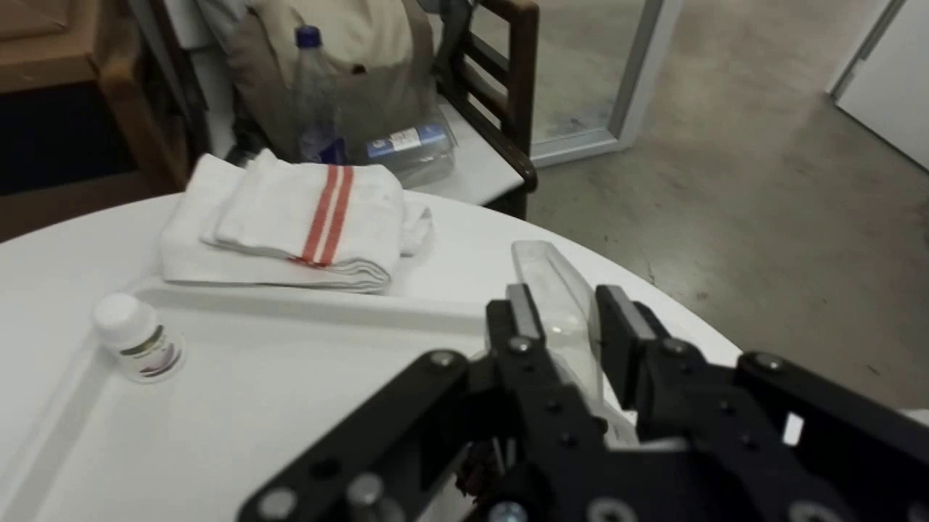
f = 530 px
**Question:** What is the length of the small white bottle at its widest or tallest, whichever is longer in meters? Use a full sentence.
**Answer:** In real life, the small white bottle is about 0.072 m long.

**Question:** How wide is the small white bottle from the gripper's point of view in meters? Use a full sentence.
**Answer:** Edge to edge, the small white bottle spans 0.039 m.

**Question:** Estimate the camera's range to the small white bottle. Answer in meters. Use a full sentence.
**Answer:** The small white bottle has a depth from the camera of 0.377 m.

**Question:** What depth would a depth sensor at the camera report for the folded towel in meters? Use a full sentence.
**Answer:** The camera sees the folded towel at a depth of 0.446 m.

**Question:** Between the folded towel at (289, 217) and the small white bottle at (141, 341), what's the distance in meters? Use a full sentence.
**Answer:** The direct distance between the folded towel and the small white bottle works out to 0.143 m.

